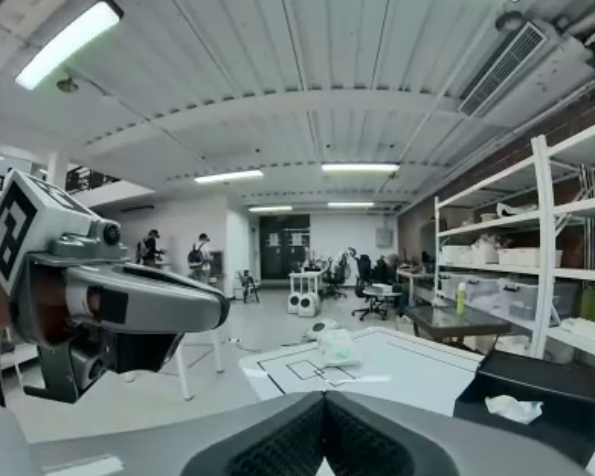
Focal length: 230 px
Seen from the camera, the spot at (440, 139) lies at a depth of 3.20m.
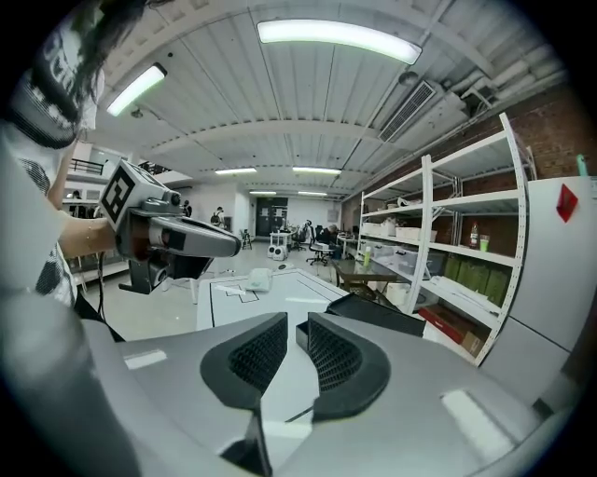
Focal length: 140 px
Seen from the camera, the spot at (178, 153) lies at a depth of 2.77m.
